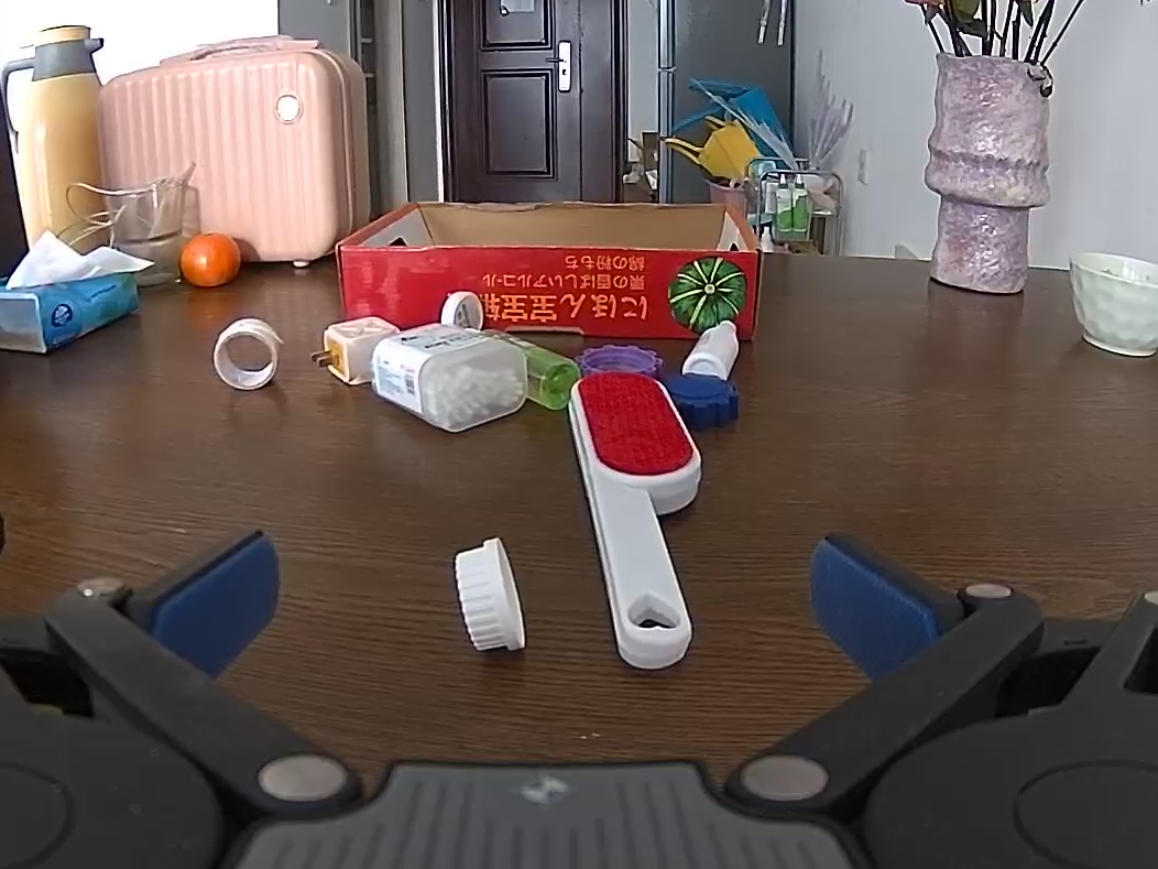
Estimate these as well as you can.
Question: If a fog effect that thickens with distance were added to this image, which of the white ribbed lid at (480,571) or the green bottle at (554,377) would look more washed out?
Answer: the green bottle

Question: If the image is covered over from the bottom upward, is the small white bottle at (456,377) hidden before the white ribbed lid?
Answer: no

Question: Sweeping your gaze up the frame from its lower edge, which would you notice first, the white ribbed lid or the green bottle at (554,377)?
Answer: the white ribbed lid

